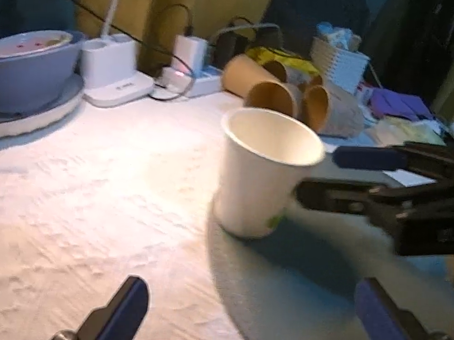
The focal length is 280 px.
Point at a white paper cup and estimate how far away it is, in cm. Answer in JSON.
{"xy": [261, 177], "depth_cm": 17.5}
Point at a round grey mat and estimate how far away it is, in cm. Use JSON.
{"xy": [326, 304], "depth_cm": 19.6}
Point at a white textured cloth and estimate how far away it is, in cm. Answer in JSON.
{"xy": [66, 221], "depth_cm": 18.3}
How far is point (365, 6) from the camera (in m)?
0.737
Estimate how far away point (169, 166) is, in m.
0.266
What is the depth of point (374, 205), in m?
0.133
